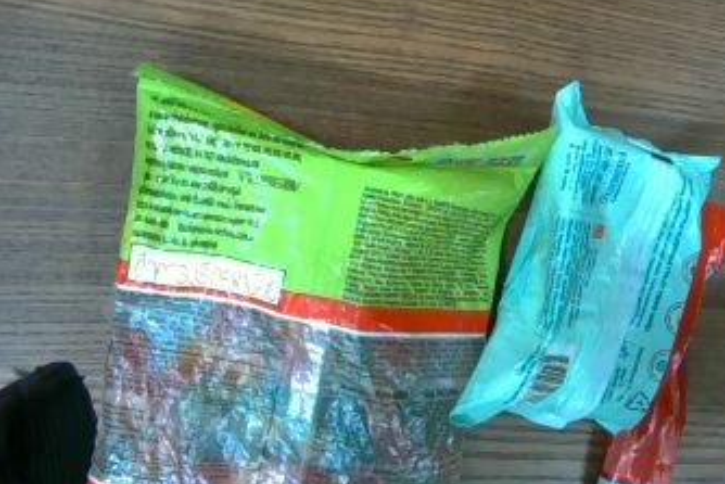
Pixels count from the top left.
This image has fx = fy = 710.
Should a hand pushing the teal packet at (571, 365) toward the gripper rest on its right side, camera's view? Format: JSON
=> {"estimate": "yes"}
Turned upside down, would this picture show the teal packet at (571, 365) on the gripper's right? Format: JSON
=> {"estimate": "no"}
